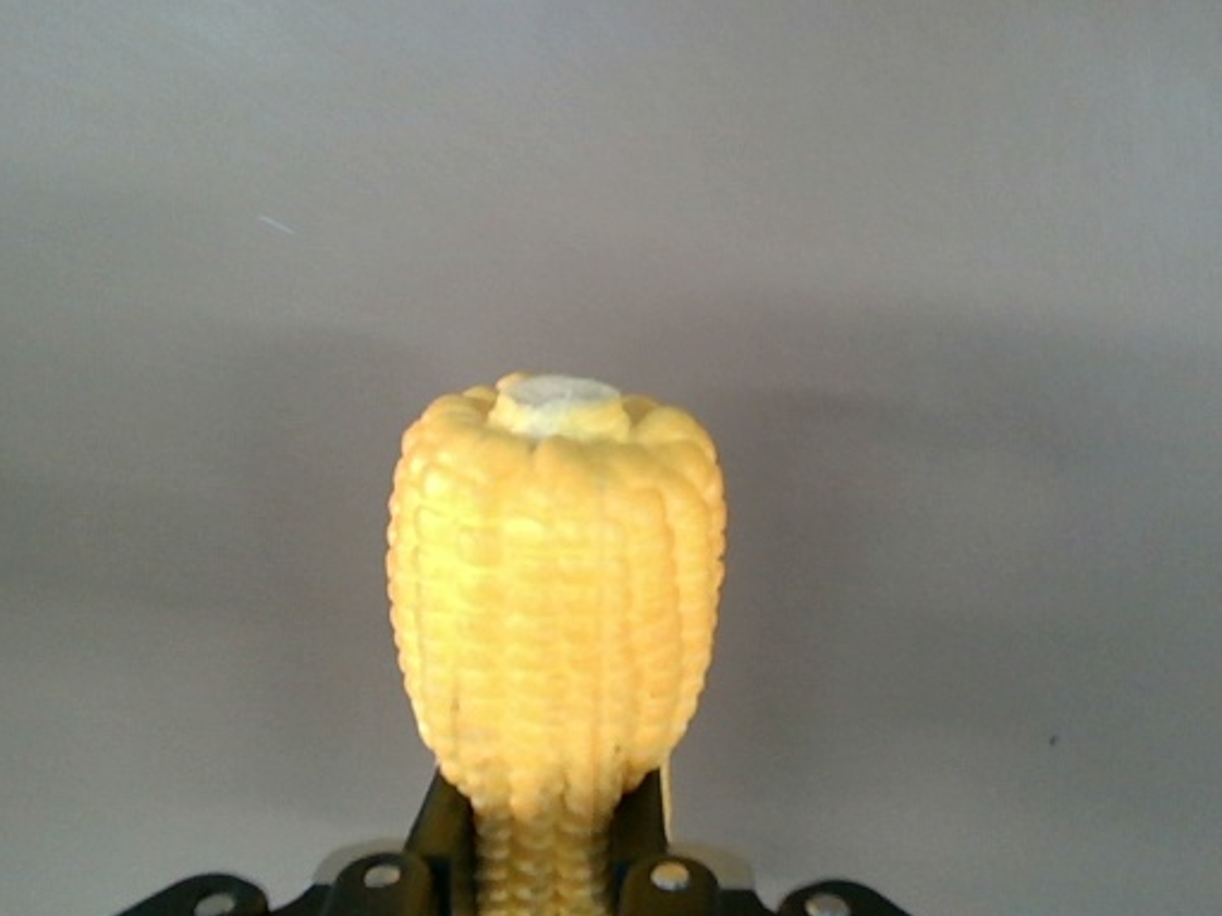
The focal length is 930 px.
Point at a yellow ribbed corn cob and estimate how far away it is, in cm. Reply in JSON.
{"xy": [558, 510], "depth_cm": 12.6}
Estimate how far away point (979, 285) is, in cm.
25.2
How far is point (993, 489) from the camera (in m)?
0.269
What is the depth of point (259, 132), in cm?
24.4
